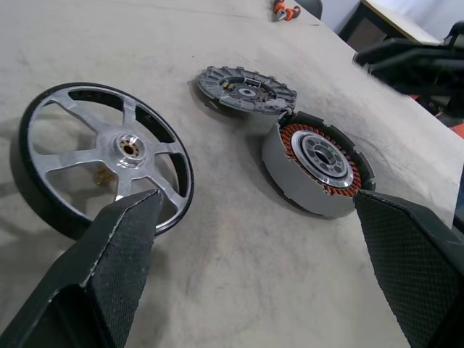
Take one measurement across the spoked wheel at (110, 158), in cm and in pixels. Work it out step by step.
True size ≈ 8.4 cm
Endpoints: (11, 164), (187, 155)
Size in pixels = √((187 - 11)² + (164 - 155)²) = 176 px
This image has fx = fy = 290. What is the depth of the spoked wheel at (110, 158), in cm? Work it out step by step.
Distance from the camera = focal length · true size / size in pixels = 290 · 8.4 / 176 = 13.8 cm
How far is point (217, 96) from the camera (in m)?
0.242
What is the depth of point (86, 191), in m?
0.146
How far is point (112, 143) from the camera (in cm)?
13.1
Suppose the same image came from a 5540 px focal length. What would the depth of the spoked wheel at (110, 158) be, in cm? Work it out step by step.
Distance from the camera = focal length · true size / size in pixels = 5540 · 8.4 / 176 = 264.4 cm
